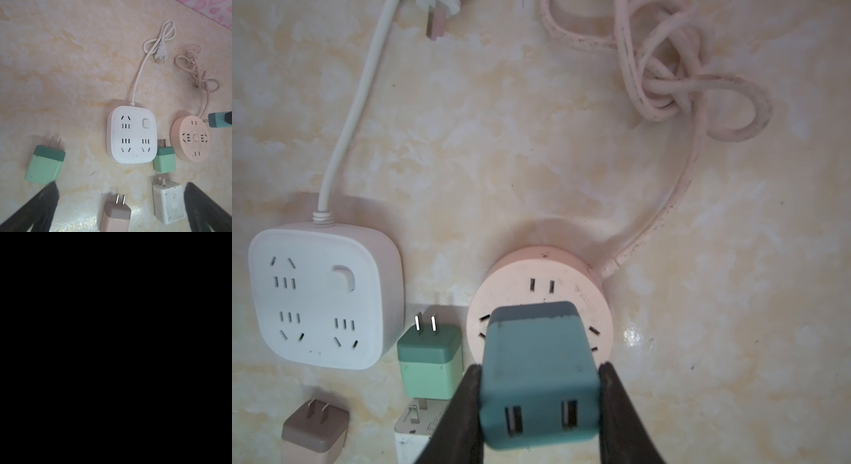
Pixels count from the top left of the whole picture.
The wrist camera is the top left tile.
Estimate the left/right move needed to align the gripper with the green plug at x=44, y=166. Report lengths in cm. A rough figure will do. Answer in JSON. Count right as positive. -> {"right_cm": -10}
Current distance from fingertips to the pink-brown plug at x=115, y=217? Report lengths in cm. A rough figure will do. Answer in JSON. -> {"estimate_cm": 15}
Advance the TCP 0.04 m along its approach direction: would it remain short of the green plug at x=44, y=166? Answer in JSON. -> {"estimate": true}
